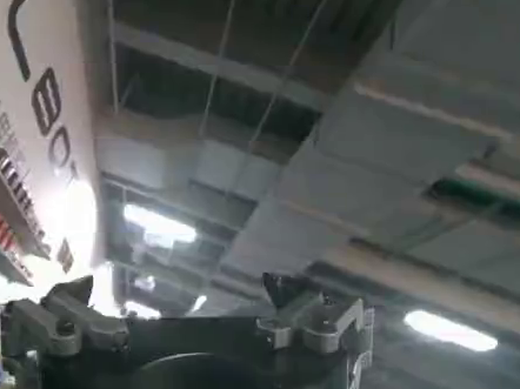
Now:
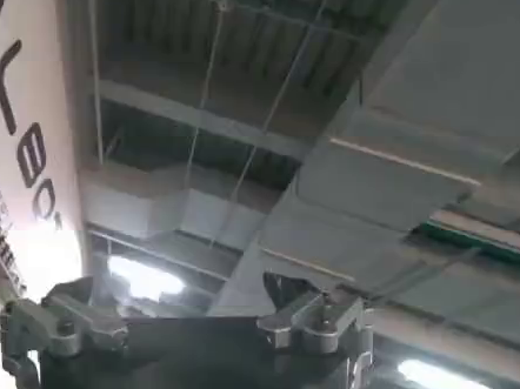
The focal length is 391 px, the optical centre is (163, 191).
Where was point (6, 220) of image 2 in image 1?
[23, 167]
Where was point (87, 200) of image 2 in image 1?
[102, 149]
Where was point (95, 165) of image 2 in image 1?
[110, 113]
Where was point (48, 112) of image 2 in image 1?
[62, 57]
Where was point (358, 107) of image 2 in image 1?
[387, 53]
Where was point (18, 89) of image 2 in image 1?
[30, 33]
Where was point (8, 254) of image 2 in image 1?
[26, 200]
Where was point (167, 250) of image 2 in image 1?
[182, 200]
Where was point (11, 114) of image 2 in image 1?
[24, 59]
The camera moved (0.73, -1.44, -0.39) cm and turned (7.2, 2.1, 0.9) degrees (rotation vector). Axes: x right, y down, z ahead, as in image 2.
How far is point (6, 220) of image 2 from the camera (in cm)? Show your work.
Match in image 1: (23, 167)
Lens distortion: small
Corrected for the turn = (23, 167) rotated by (-7.2, -2.1, -0.9) degrees = (7, 219)
Disparity in x = 7 - 6 = 1 px, too small to triangulate
Estimated depth ≈ 342.1 cm
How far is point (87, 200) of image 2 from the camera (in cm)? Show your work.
Match in image 1: (102, 149)
Lens distortion: small
Corrected for the turn = (102, 149) rotated by (-7.2, -2.1, -0.9) degrees = (87, 199)
Disparity in y = 199 - 200 = -1 px, too small to triangulate
Estimated depth ≈ 535.9 cm
